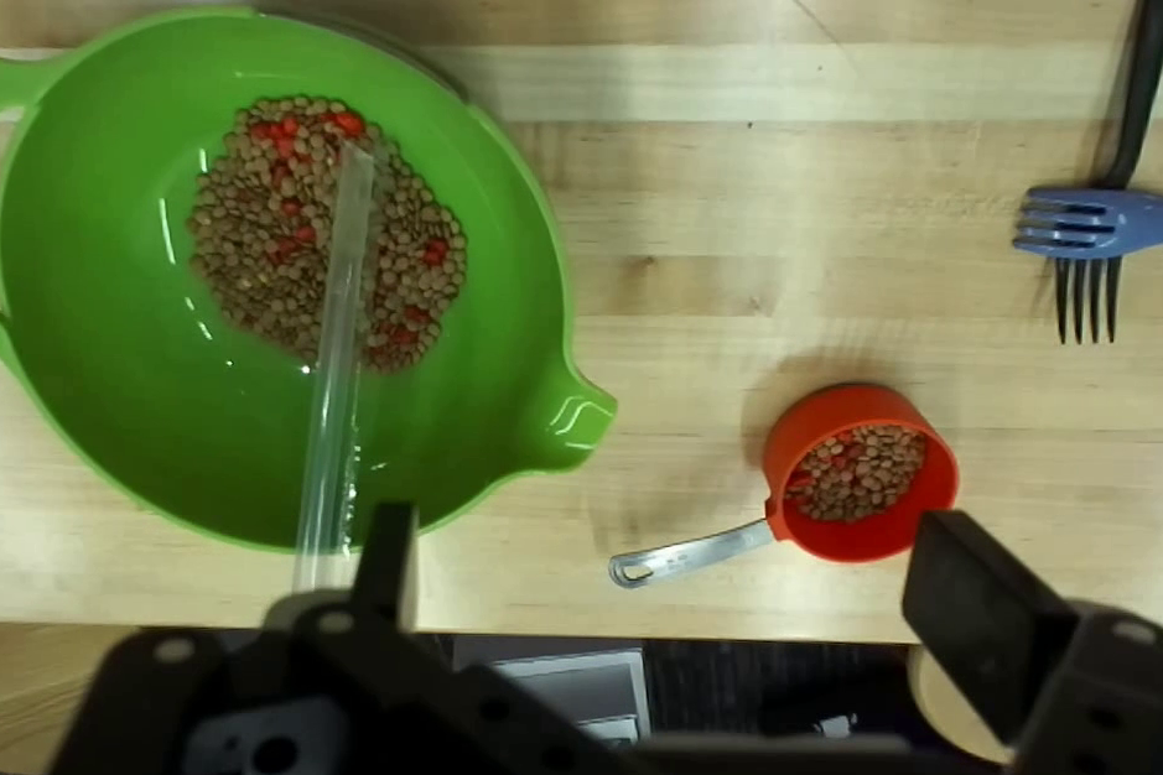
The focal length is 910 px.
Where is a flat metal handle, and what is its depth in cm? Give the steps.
Location: (697, 554)
Endpoints: (609, 576), (772, 533)
Span in pixels = sqrt((772 - 609)**2 + (576 - 533)**2) = 169 px
Actual span ~ 7.6 cm
Depth = focal length * actual span / span in pixels = 910 * 7.6 / 169 = 40.9 cm
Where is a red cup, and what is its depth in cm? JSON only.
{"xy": [871, 540], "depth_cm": 40.6}
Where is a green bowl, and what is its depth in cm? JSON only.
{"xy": [103, 334], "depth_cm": 33.8}
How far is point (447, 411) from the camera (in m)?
0.370
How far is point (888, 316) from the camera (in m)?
0.375
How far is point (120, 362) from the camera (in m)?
0.342
